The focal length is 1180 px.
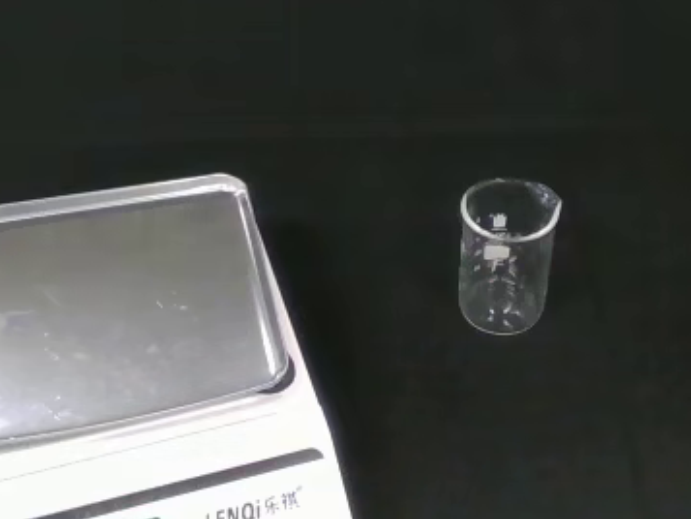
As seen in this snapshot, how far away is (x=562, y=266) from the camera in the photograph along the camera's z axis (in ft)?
2.342

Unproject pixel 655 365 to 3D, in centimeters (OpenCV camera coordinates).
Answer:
(17.2, 5.8, 65.8)

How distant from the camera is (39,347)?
1.893 ft

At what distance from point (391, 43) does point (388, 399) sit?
0.350 meters

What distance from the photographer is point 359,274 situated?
0.712 m

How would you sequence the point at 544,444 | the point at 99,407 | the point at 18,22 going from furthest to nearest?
1. the point at 18,22
2. the point at 544,444
3. the point at 99,407

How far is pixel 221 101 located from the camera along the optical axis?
2.756 feet

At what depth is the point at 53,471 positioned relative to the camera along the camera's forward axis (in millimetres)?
539

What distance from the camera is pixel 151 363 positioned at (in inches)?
22.42

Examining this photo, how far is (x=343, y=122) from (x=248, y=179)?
0.284ft

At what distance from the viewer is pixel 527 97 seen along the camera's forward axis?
841 millimetres

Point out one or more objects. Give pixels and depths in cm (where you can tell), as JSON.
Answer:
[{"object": "scale", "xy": [101, 436], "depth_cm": 54.6}, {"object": "beaker", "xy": [506, 258]}]

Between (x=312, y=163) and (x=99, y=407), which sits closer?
(x=99, y=407)

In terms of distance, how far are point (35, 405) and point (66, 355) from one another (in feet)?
0.103

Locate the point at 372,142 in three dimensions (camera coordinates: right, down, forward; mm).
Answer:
(19, -80, 805)

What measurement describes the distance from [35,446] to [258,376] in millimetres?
103

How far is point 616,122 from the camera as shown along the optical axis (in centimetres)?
81.7

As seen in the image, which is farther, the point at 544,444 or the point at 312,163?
the point at 312,163
